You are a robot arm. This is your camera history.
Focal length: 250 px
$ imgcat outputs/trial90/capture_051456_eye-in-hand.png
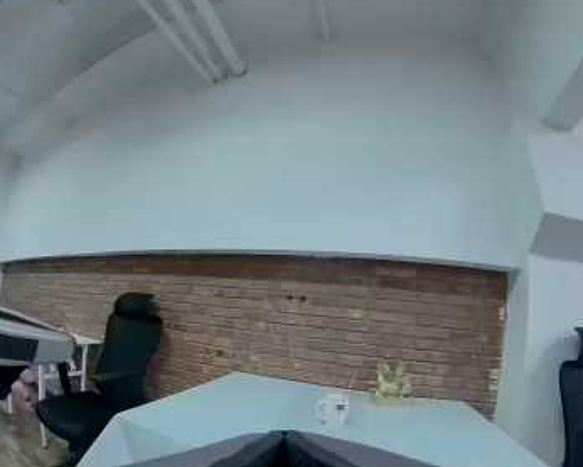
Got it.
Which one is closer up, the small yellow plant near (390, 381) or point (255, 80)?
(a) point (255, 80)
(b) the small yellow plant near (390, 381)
b
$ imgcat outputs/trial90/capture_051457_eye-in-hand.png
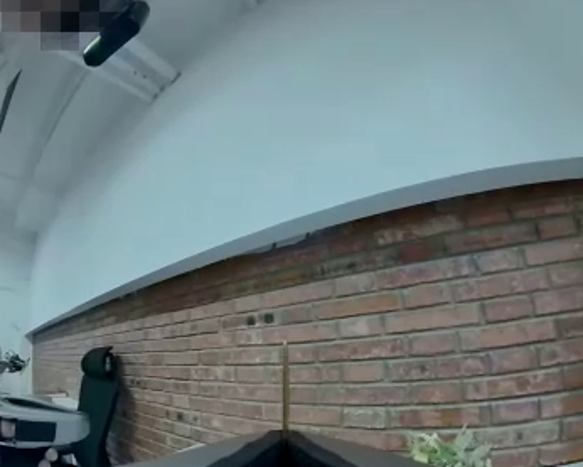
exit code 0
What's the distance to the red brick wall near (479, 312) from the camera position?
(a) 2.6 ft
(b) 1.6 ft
b
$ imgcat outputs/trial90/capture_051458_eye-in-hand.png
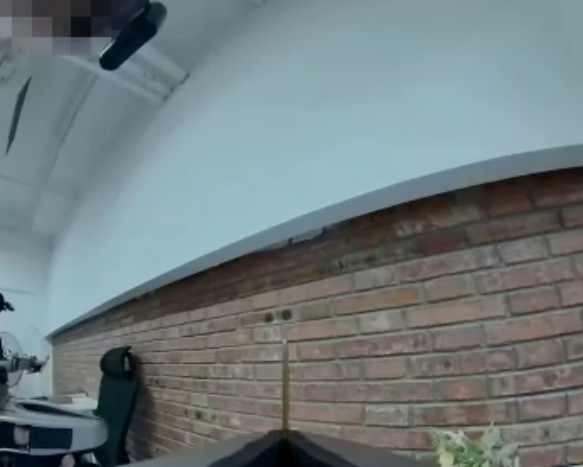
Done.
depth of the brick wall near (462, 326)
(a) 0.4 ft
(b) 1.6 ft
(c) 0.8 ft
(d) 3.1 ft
b
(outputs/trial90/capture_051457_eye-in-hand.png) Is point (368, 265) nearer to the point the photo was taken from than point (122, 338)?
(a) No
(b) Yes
b
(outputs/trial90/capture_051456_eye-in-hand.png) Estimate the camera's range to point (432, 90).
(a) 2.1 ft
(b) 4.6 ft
b
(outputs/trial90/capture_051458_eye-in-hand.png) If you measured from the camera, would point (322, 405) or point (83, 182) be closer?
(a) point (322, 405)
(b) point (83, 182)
a
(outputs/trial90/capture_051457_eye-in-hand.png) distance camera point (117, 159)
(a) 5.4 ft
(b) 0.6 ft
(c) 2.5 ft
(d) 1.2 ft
a
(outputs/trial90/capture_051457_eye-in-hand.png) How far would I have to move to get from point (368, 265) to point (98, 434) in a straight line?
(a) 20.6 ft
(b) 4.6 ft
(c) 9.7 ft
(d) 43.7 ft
b
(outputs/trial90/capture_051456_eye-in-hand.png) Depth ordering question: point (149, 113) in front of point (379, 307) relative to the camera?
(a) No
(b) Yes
a
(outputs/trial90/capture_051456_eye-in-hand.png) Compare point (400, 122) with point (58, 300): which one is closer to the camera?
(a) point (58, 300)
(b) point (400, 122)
b
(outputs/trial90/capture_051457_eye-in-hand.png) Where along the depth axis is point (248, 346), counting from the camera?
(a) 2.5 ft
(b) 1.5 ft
a
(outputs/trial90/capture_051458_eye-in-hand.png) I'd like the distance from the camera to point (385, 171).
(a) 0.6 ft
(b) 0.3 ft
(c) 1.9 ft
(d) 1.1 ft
c
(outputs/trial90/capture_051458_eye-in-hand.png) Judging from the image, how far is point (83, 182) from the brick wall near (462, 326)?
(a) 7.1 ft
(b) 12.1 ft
b
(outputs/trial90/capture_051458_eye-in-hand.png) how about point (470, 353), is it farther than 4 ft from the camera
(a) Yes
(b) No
b
